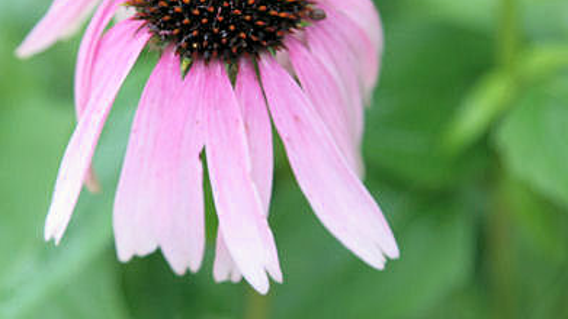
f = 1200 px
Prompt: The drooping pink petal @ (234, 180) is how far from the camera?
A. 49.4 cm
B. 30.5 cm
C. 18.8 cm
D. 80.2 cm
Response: C.

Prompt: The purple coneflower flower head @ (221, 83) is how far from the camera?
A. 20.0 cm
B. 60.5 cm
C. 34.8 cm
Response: A.

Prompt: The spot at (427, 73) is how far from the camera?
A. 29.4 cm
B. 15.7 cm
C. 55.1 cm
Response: A.

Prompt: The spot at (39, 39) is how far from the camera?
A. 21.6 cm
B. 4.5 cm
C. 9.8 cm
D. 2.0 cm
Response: A.

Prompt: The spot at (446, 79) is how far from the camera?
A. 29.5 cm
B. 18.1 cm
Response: A.

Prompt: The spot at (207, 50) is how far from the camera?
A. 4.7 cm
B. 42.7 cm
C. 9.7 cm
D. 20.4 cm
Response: D.

